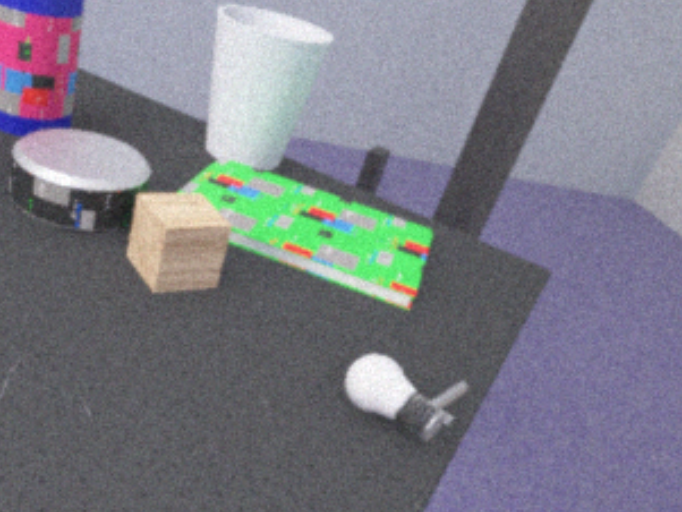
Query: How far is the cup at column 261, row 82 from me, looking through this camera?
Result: 55.0 cm.
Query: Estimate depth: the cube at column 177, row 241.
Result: 37.7 cm.
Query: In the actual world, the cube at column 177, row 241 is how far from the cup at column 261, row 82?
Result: 21.2 cm.
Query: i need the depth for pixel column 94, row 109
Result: 60.7 cm.
